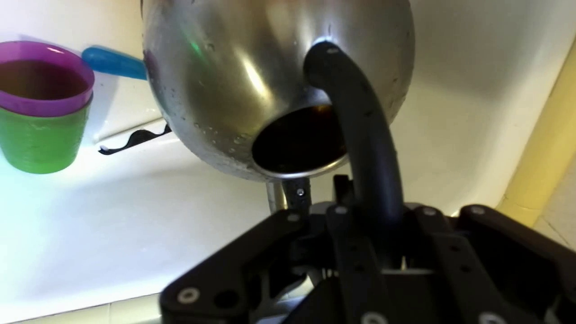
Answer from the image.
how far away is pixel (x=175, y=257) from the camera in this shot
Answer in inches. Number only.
11.8
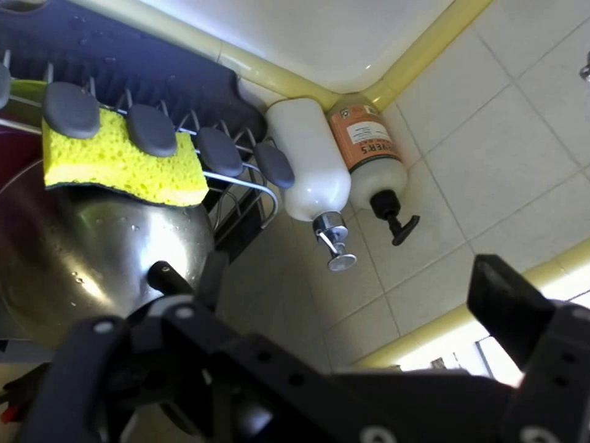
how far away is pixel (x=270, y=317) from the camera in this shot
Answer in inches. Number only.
25.8
